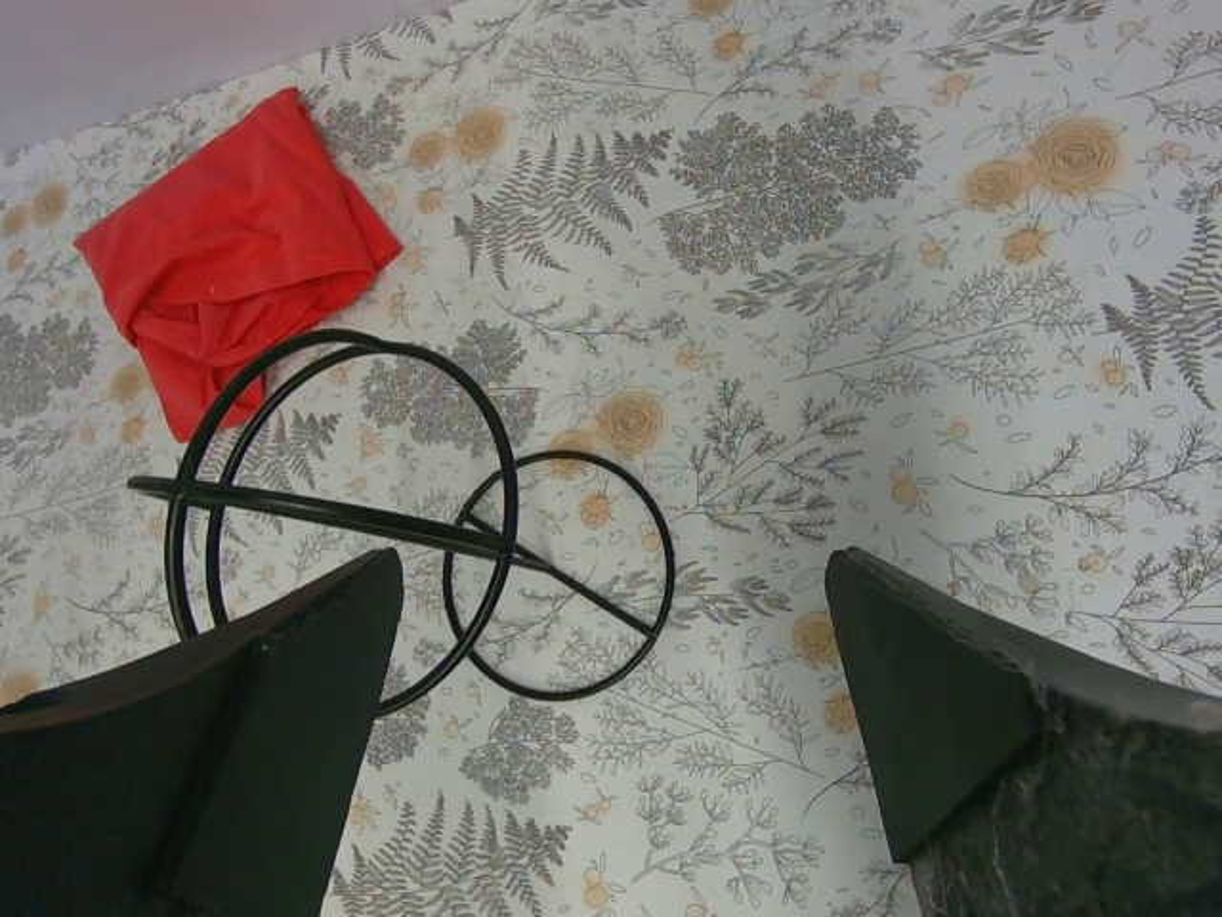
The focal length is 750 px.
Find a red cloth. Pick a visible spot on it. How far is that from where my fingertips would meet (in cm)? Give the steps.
Where the fingertips would meet: at (614, 560), depth: about 14.9 cm
Red cloth: at (235, 253), depth: about 51.0 cm
Forward = object depth - fingertip depth = 51.0 - 14.9 = 36.1 cm
Right of the fingertips: about -26.2 cm
Down from the fingertips: about -16.6 cm
Straight-line distance = sqrt(forward^2 + right^2 + down^2) = sqrt(36.1^2 + (-26.2)^2 + (-16.6)^2) = 47.6 cm
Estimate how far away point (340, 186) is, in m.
0.520
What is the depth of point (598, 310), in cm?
46.4
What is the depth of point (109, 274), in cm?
51.2
